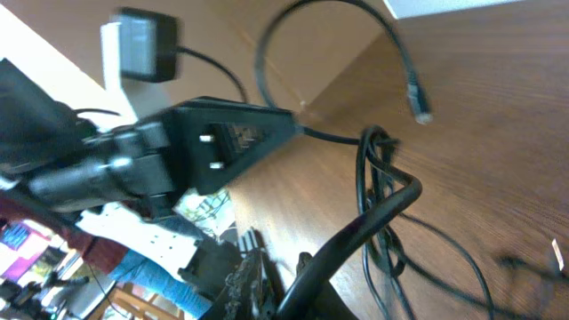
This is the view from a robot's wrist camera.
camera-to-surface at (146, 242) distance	43.8 cm
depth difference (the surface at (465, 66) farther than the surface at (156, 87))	35.4 cm
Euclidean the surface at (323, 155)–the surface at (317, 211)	17.4 cm
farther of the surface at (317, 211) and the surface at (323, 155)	the surface at (323, 155)
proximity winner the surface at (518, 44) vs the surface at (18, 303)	the surface at (518, 44)
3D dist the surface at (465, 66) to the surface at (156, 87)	59.5 cm
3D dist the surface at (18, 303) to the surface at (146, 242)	117.7 cm
